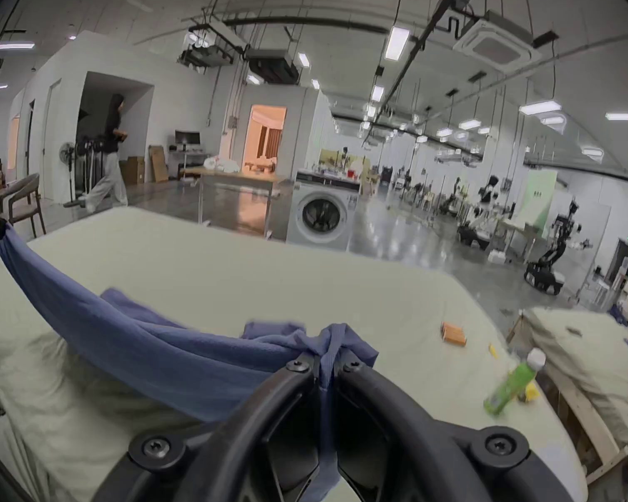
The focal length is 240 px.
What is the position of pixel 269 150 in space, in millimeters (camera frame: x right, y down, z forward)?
(-1450, -3183, 7035)

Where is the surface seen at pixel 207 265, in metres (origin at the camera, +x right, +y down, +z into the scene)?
(-0.377, 0.052, 0.787)

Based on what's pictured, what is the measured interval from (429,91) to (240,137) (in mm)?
7003

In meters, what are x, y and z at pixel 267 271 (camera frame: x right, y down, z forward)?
(-0.167, 0.072, 0.833)

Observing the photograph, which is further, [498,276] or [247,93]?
[247,93]

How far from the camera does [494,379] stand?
1.453ft

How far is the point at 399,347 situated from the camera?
1.818 ft

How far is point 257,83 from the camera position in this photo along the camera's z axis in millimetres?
5893

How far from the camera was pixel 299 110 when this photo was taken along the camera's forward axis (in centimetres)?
604.4

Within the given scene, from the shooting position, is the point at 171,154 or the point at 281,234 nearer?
the point at 281,234

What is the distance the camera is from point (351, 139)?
295.35 inches

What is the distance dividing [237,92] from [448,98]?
7.499m

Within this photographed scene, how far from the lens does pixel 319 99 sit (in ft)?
19.702

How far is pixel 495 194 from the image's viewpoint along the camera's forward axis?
359.1cm

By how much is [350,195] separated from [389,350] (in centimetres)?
167.3

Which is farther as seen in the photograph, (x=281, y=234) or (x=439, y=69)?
(x=439, y=69)

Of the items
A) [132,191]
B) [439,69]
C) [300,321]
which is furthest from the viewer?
[439,69]

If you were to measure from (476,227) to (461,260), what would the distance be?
1.457 metres

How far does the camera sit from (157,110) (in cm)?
412.3

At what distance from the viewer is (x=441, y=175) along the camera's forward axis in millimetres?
7072

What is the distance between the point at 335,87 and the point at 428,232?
6.915 meters

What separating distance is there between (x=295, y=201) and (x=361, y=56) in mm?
7830

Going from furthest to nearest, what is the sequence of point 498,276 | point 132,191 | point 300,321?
point 132,191 → point 498,276 → point 300,321
